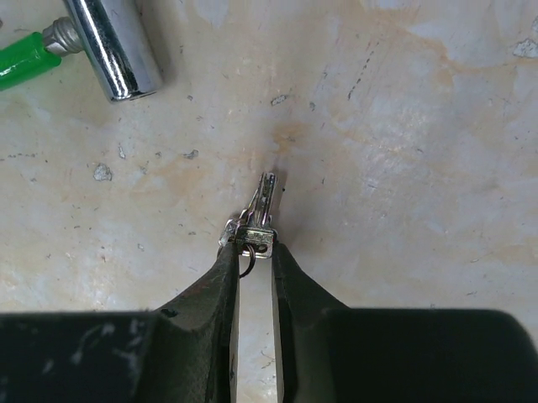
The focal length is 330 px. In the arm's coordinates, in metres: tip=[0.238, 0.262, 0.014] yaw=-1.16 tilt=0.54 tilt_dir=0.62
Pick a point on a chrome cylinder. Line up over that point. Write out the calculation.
Chrome cylinder: pixel (109, 27)
Going straight down, the gripper lands at: (260, 248)
Offset right in the image ≈ -0.046 m
Offset up in the image ≈ 0.088 m
Image right, in the arm's axes = (cos(yaw), sin(yaw)) = (cos(-1.16), sin(-1.16)) = (0.399, -0.917)
Image up, in the arm's axes = (-sin(yaw), cos(yaw)) = (0.917, 0.399)
Move = offset right · image right + offset up · image up = -0.046 · (0.399, -0.917) + 0.088 · (0.917, 0.399) = (0.062, 0.077) m
New position = tip + move = (0.238, 0.262) + (0.062, 0.077) = (0.300, 0.339) m
Length of the move = √(0.062² + 0.077²) = 0.099 m
Lined up before moving (within 0.02 m)? 0.099 ≥ 0.02, so no
